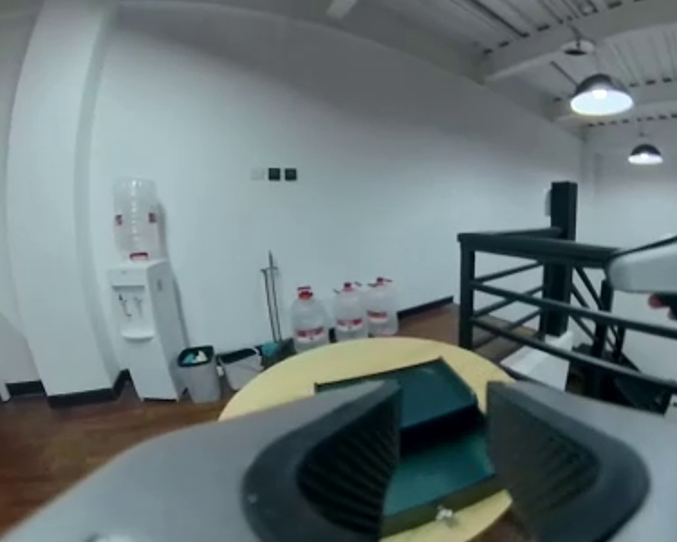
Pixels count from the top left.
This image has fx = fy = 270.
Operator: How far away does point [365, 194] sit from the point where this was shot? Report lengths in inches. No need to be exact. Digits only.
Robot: 86
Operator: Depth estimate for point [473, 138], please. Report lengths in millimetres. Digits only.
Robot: 2493
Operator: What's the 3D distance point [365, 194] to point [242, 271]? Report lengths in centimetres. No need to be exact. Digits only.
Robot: 110
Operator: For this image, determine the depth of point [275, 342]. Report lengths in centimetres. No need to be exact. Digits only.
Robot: 213
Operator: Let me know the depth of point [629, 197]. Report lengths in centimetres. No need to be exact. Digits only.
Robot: 313
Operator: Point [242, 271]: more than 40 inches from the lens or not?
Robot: Yep
